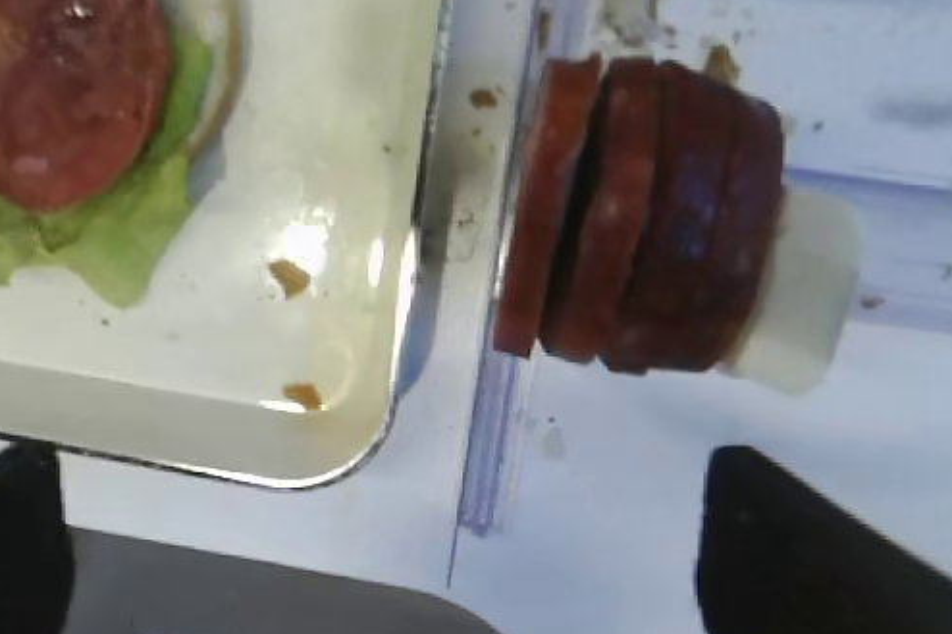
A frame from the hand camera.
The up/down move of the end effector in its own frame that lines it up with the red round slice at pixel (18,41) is 4.2 cm up.
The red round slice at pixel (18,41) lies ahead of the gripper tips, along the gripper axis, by 11.6 cm.
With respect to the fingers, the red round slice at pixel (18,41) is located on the left.
